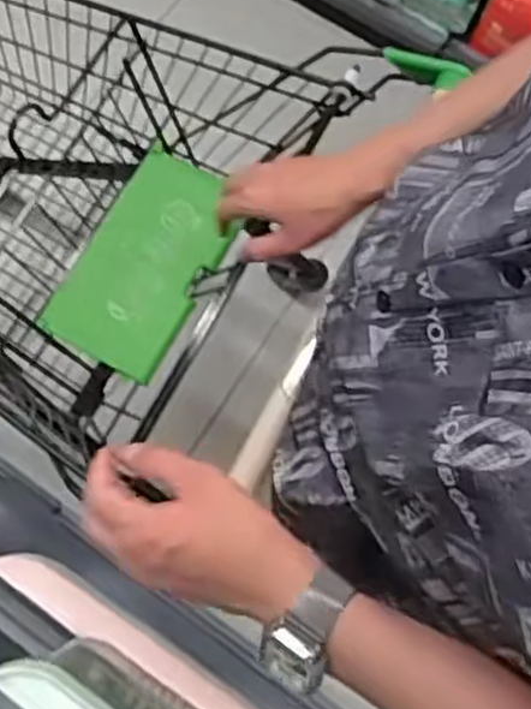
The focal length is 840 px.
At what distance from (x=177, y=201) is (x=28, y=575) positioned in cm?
46.2

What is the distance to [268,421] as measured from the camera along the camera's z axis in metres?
0.708

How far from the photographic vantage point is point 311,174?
2.130 feet

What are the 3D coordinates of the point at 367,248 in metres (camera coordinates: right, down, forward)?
(0.061, -0.065, 0.499)

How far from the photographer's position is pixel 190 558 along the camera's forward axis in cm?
52.1

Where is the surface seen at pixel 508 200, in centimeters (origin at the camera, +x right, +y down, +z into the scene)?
(10.4, -6.6, 35.2)

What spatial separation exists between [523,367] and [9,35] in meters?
0.945

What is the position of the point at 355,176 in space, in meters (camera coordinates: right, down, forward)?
(0.068, -0.137, 0.628)

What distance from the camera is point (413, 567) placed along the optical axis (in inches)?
20.44

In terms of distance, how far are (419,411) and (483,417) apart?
53mm

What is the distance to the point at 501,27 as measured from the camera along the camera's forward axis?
1.427 meters

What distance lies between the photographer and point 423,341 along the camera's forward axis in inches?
16.25

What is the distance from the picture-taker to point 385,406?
1.453 ft

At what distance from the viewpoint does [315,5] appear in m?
1.670

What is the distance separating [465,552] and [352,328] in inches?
4.99

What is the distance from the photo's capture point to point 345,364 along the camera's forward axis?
474 millimetres
